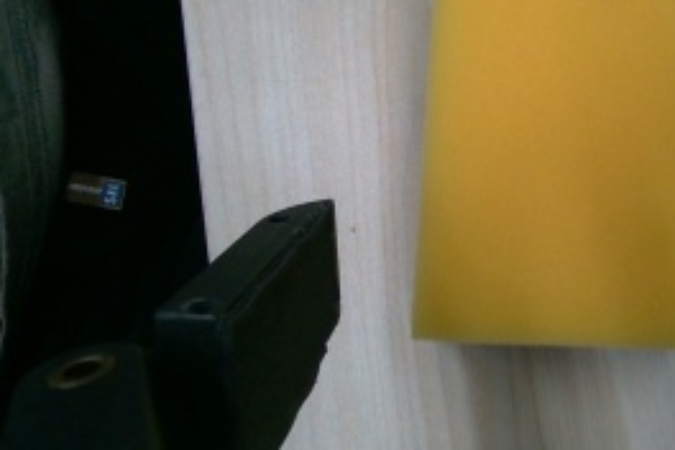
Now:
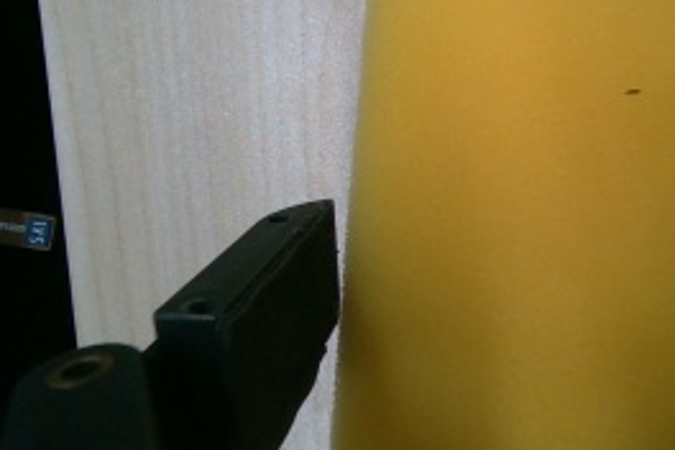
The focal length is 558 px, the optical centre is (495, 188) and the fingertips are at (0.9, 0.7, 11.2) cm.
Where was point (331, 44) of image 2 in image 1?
[391, 13]
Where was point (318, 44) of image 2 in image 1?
[382, 14]
